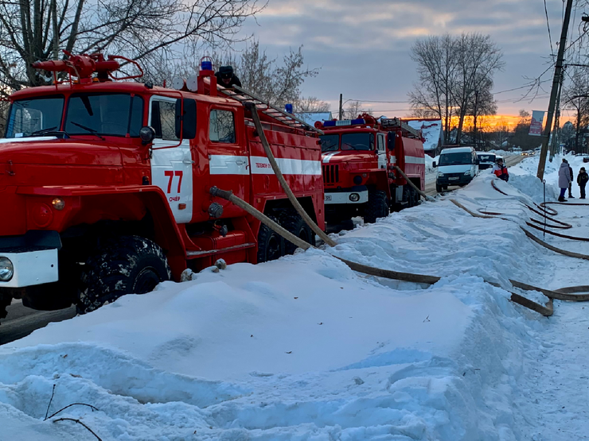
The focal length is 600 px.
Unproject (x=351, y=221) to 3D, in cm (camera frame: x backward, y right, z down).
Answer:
(-1517, 141, 3)

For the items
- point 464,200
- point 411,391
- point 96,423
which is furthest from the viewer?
point 464,200

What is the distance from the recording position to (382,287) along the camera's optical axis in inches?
287

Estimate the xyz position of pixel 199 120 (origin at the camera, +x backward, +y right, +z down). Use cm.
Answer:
(-720, -115, -121)

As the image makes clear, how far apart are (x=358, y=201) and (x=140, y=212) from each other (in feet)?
32.6

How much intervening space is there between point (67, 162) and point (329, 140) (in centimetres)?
1267

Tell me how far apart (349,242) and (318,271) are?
7.81 feet

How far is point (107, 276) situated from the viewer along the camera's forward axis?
528 cm

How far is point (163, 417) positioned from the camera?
3.25 metres

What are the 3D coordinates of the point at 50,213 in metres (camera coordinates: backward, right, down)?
(-4.88, -2.05, -0.06)

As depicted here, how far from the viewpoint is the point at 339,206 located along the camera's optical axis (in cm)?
1623

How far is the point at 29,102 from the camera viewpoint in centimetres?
640

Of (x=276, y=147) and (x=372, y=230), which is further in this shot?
(x=372, y=230)

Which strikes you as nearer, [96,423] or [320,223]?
[96,423]

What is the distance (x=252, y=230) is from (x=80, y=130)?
3008 mm

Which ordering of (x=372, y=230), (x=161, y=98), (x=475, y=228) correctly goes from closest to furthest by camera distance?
(x=161, y=98)
(x=372, y=230)
(x=475, y=228)

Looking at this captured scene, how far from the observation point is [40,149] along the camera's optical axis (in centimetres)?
496

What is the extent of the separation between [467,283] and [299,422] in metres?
4.15

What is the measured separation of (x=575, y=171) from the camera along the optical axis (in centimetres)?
5183

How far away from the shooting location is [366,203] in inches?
623

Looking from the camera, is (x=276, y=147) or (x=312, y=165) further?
(x=312, y=165)

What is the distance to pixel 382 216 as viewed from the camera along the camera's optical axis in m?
15.8

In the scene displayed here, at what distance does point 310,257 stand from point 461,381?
13.5 feet
